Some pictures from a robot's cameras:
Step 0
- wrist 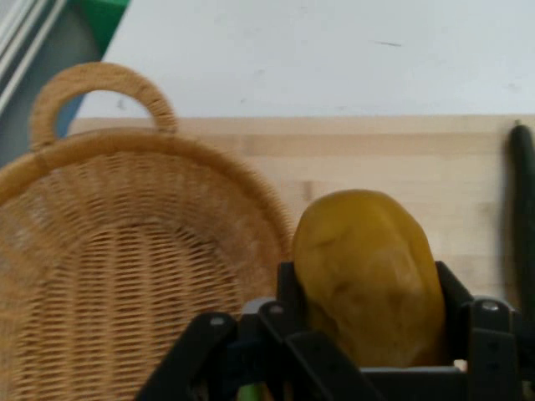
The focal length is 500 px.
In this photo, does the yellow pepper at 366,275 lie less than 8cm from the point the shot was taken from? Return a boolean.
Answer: false
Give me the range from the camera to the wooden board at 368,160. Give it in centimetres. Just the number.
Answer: 44.4
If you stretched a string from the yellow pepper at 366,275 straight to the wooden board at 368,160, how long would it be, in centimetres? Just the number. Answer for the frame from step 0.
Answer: 30.8
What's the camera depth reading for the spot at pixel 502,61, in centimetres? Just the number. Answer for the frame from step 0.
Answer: 49.2
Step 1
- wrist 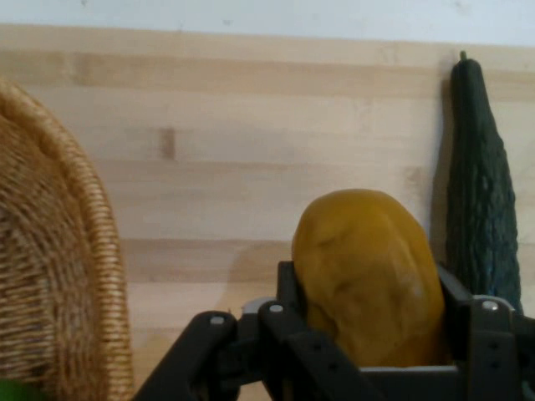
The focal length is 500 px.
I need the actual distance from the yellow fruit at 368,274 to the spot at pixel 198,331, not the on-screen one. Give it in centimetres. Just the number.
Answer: 5.3
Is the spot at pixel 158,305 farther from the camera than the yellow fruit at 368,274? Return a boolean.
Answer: true
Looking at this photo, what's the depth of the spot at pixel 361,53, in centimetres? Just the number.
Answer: 32.6
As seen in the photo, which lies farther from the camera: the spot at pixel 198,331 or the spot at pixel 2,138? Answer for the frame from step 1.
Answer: spot at pixel 2,138
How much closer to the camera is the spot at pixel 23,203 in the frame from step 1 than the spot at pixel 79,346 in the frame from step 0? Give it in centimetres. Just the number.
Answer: 12.1
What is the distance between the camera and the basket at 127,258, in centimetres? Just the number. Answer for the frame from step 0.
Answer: 40.3
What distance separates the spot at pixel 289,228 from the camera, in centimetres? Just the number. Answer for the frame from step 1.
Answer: 28.0
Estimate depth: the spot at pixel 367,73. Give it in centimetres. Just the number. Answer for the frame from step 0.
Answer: 49.1
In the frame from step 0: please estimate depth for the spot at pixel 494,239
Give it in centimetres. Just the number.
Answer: 40.6
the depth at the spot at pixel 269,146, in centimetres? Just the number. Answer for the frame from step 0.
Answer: 45.4
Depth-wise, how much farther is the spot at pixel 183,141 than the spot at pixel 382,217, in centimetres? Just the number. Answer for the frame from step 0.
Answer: 22.3
